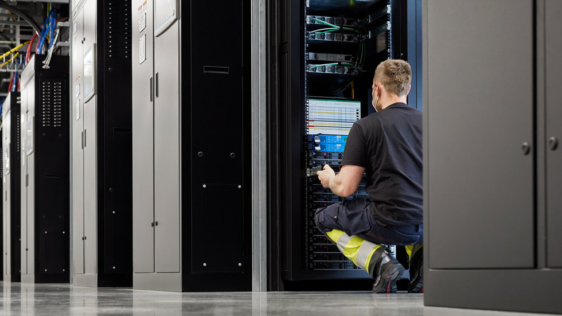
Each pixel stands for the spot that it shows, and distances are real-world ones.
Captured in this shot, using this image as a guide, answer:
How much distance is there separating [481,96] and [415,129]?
151cm

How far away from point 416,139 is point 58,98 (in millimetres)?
7003

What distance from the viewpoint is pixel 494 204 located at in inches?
90.4

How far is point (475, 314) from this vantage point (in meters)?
2.24

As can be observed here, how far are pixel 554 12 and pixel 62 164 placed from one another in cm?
838

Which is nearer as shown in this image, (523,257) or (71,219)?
(523,257)

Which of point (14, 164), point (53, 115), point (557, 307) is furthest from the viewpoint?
point (14, 164)

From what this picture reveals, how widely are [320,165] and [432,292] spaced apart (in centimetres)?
188

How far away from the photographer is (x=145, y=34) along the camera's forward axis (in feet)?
17.3

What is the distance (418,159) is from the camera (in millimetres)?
3822

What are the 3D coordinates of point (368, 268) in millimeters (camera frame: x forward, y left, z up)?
(3869, -462, -582)

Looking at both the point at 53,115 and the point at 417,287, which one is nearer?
the point at 417,287

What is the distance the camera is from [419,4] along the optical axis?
4504 mm

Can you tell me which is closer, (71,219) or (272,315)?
(272,315)

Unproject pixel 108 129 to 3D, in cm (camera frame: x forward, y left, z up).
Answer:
(660, 156, 25)

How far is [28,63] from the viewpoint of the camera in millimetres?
10125

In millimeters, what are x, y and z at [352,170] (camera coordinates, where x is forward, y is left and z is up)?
(3844, -375, -66)

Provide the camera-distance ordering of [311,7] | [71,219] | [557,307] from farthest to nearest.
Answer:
1. [71,219]
2. [311,7]
3. [557,307]

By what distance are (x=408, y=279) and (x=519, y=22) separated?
2.61 meters

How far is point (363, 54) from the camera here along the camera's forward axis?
475 centimetres

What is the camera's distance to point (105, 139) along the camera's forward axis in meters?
6.60

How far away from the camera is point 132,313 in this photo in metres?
2.53

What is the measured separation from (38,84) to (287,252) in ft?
21.0
